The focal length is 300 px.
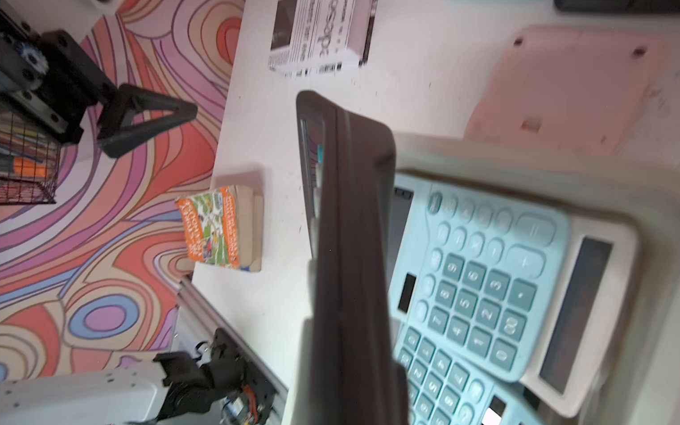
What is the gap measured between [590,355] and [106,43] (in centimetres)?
78.3

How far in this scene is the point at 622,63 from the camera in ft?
0.762

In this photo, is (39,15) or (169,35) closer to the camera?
(39,15)

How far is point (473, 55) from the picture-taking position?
13.01 inches

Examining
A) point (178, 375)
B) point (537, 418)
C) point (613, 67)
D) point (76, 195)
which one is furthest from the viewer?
point (76, 195)

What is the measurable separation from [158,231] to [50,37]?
20.56 inches

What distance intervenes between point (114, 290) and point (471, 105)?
2.521 feet

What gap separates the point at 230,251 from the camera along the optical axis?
53.2cm

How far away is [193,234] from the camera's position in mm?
620

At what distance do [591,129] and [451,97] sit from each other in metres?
0.148

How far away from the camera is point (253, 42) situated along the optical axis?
0.634 meters

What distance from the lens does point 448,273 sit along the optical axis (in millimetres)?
241

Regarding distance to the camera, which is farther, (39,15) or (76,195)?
(76,195)

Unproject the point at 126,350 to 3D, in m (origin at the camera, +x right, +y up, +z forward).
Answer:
(-0.495, -0.301, 0.719)

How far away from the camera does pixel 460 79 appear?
0.338 meters

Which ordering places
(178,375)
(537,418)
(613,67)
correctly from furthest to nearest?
(178,375)
(613,67)
(537,418)

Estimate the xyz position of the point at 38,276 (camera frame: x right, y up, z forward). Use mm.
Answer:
(-555, -112, 583)

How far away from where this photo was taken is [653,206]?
142 mm

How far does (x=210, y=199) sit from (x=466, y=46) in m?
0.469

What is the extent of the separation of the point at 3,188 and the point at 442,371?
0.610 m

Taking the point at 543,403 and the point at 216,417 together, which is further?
the point at 216,417

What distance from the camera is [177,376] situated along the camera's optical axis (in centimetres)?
46.6

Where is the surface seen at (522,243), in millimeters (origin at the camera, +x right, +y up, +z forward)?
(134, -21, 211)
